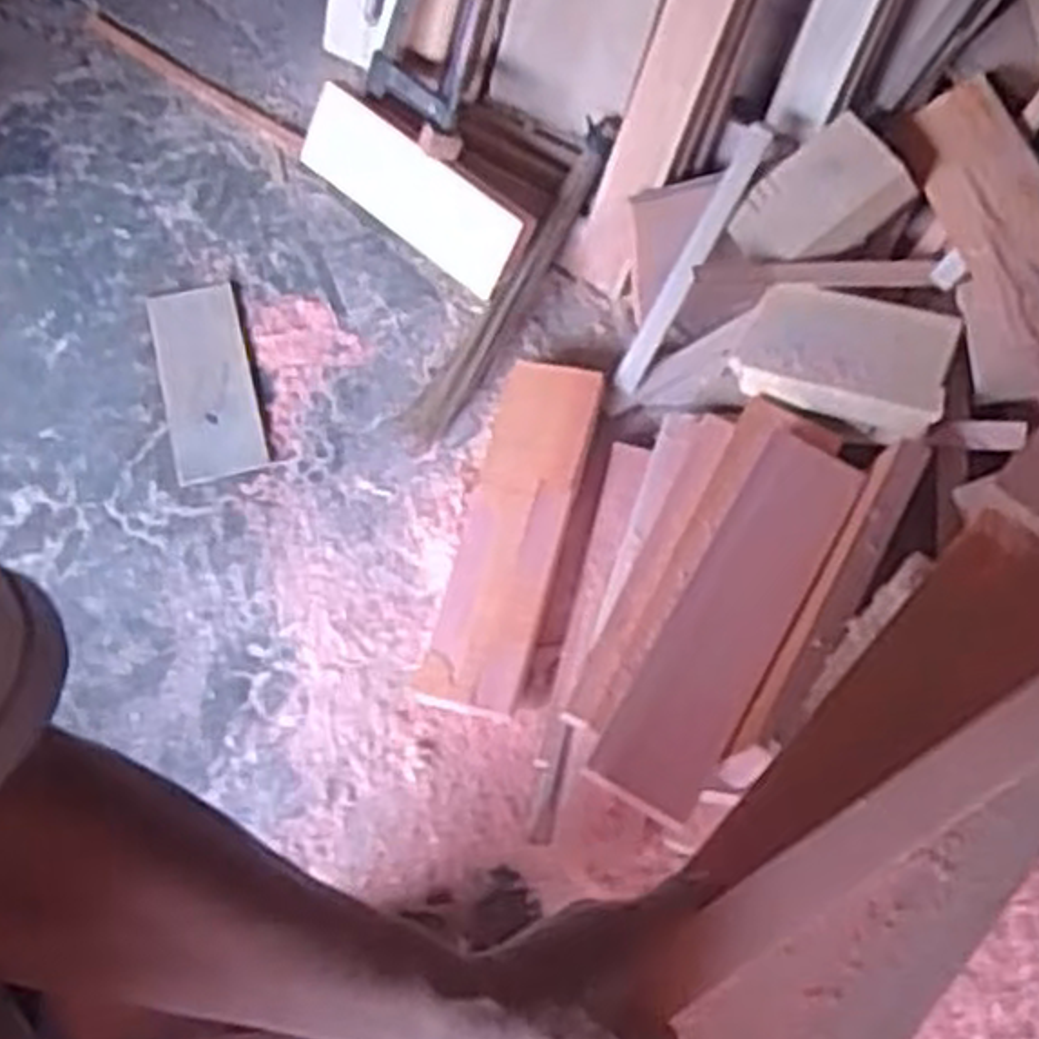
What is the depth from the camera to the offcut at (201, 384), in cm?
164.3
